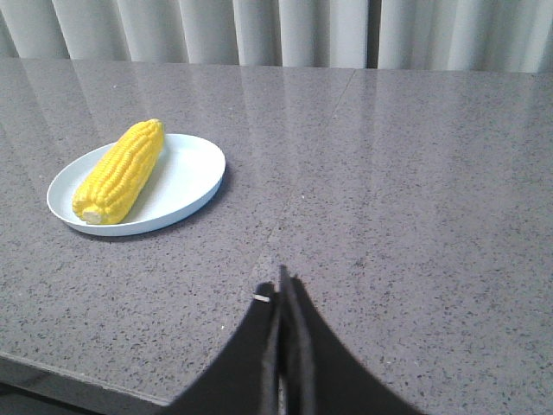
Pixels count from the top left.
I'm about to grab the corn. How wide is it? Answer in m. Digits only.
0.049
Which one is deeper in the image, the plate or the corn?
plate
